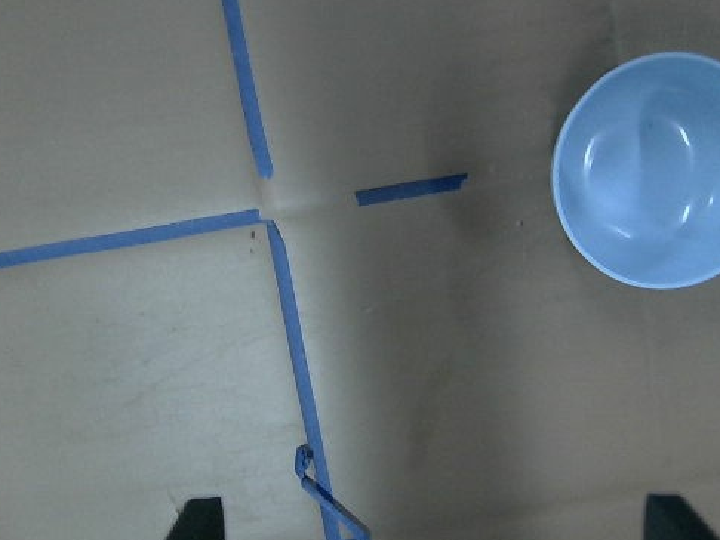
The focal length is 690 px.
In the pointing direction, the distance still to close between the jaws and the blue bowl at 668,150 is 11 inches.
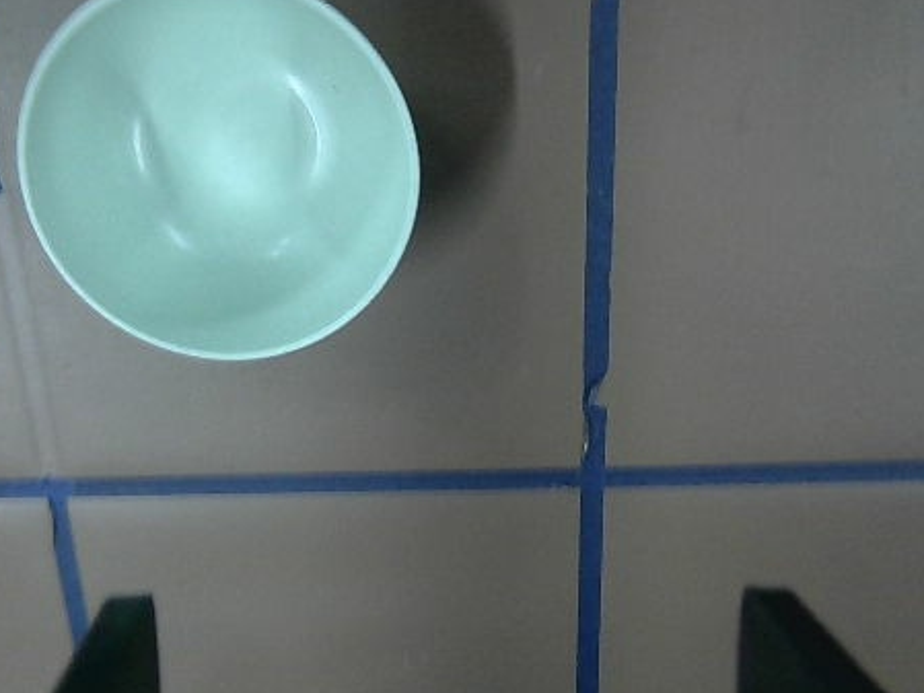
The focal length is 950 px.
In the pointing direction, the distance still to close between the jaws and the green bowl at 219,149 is 9 inches.
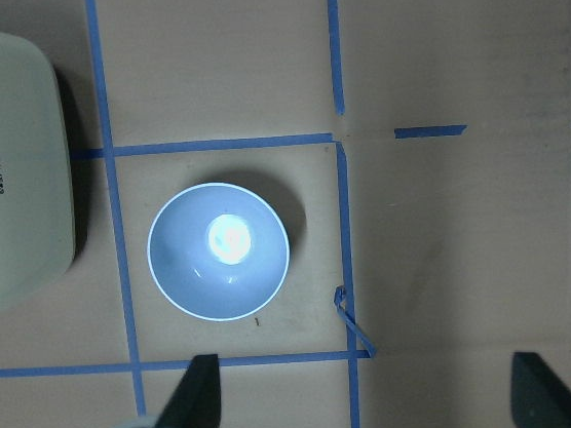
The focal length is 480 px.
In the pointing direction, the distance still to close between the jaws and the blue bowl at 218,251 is 14 inches.
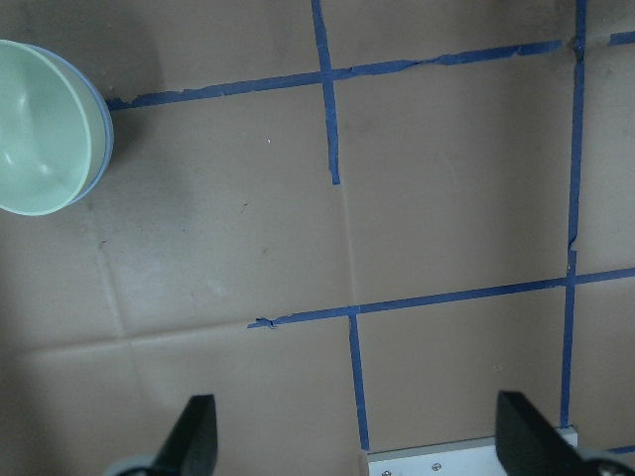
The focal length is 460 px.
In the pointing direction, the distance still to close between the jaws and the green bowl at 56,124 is 11 inches.
